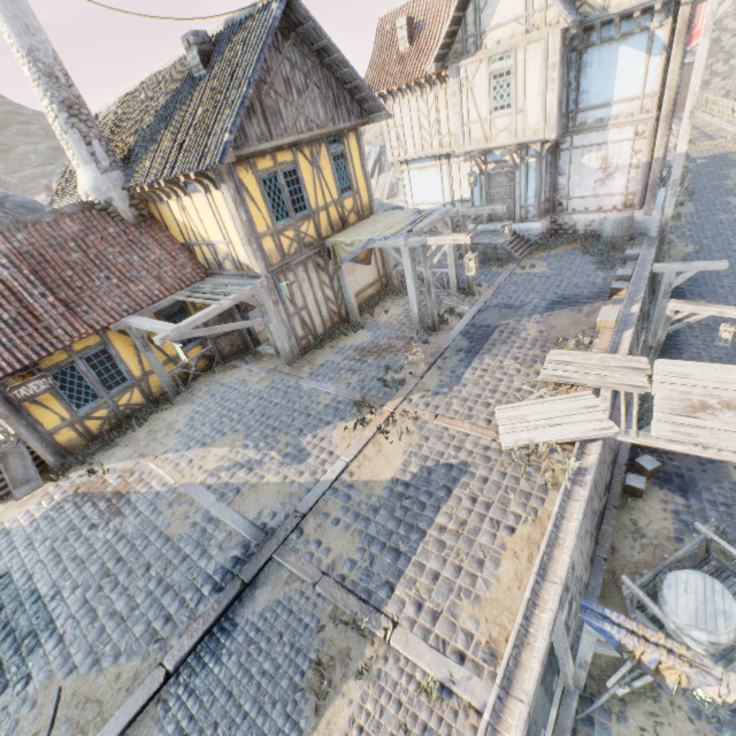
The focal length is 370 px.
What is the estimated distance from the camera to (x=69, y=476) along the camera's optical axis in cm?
971

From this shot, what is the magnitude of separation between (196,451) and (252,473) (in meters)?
2.11

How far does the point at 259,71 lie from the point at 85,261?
707 cm

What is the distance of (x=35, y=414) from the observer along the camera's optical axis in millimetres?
9445

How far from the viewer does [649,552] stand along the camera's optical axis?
8219 mm

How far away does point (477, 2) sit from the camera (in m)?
12.8

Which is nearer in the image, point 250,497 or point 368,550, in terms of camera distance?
point 368,550

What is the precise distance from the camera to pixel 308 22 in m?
9.36

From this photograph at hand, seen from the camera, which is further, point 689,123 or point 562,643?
point 689,123

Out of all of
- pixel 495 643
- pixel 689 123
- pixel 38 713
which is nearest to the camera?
pixel 495 643

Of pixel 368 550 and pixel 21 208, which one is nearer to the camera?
pixel 368 550

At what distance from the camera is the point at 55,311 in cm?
948

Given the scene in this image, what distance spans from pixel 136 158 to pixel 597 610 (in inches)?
601

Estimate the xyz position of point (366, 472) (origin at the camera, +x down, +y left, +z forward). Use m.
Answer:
(2.16, 0.04, 7.63)

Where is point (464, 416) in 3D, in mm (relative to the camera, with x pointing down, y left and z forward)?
(1106, -2173, 8328)

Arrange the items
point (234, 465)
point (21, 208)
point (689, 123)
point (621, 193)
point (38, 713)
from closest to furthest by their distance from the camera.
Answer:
point (38, 713) → point (234, 465) → point (689, 123) → point (621, 193) → point (21, 208)

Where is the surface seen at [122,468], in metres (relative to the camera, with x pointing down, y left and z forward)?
(2.60, 6.34, 9.50)

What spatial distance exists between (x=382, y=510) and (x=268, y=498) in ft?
8.09

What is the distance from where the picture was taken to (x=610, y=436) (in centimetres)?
696

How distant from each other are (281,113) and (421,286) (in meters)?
7.69

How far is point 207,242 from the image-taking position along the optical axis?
1115 cm

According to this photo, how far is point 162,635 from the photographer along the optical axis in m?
5.81

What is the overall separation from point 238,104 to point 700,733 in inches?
573
